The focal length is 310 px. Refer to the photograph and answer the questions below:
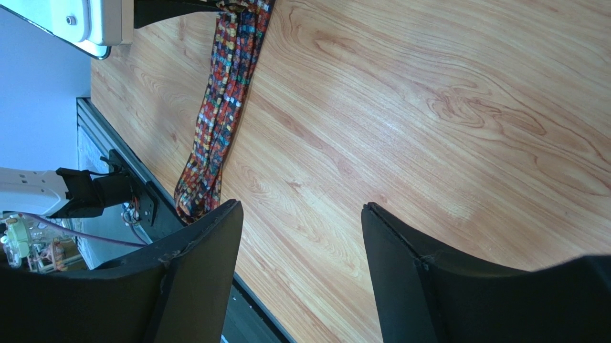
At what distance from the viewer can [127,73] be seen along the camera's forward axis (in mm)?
574

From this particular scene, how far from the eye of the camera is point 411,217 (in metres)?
0.281

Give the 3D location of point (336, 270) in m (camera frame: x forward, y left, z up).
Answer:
(0.351, -0.040, -0.115)

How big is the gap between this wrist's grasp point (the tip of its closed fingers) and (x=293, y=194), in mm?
219

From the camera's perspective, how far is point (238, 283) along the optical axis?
0.492 meters

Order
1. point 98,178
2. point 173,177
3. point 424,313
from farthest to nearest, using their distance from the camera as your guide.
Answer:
point 98,178
point 173,177
point 424,313

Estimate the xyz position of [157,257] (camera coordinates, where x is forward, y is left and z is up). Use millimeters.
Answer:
(76, 36, -22)

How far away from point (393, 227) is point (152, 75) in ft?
1.757

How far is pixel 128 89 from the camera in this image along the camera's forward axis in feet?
1.916

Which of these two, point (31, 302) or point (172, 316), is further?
point (172, 316)

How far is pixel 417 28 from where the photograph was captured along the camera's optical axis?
244 mm

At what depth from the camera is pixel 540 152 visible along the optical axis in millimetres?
211

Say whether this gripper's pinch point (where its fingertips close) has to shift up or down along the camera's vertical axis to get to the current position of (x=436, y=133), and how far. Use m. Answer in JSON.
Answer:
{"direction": "up", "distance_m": 0.047}

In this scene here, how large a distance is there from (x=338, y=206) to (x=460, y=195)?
0.403 feet

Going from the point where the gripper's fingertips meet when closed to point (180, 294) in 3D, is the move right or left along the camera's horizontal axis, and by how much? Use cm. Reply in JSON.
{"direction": "left", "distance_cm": 3.0}

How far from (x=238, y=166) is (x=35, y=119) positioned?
683mm

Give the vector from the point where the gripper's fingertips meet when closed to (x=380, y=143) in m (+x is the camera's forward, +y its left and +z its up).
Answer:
(0.135, -0.073, 0.042)

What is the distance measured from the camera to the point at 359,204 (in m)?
0.313

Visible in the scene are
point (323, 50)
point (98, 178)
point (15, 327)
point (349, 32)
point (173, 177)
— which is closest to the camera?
point (15, 327)

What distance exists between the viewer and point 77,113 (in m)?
0.801

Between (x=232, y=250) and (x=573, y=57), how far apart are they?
0.234 meters

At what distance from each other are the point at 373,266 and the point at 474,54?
0.188m

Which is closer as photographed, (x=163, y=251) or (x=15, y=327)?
(x=15, y=327)

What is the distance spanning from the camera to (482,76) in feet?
0.733

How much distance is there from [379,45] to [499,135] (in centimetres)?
12.1

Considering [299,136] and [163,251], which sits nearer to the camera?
[163,251]

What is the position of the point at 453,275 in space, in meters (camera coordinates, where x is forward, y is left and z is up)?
(0.056, -0.028, -0.019)
